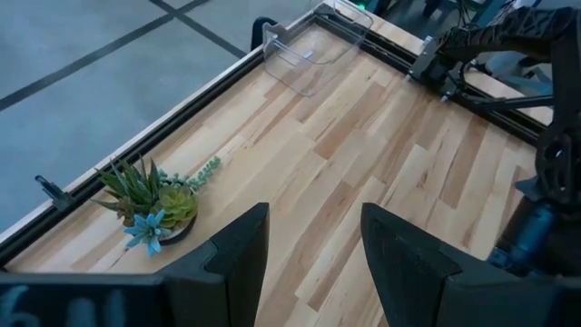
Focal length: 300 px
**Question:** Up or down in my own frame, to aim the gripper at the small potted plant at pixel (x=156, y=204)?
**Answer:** down

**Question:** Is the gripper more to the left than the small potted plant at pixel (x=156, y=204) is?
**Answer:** no

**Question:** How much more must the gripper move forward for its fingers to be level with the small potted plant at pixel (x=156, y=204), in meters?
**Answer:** 0.274

